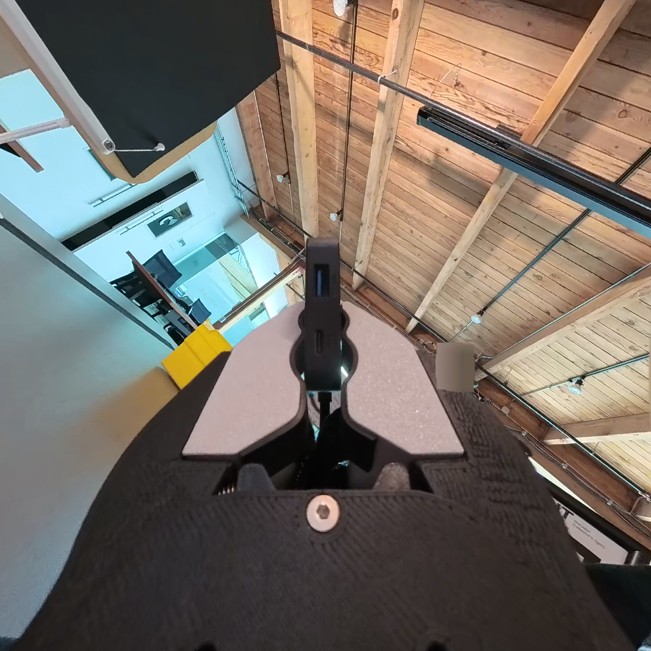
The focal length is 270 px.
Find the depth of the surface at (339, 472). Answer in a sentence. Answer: The camera sees the surface at (339, 472) at a depth of 10.8 centimetres.
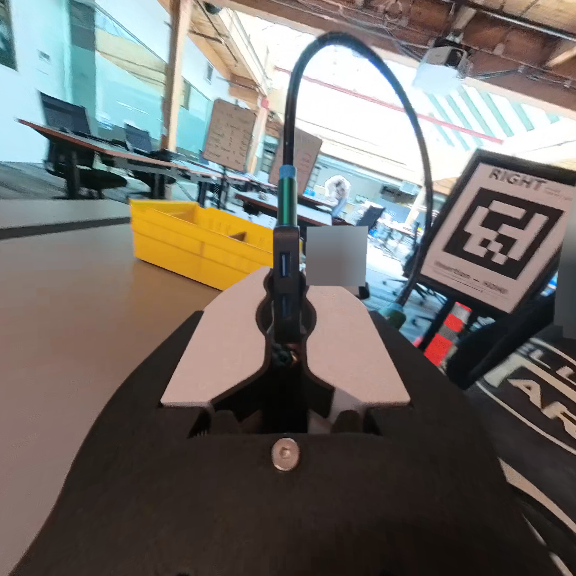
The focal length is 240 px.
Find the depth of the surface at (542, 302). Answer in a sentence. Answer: The camera sees the surface at (542, 302) at a depth of 24.5 centimetres.
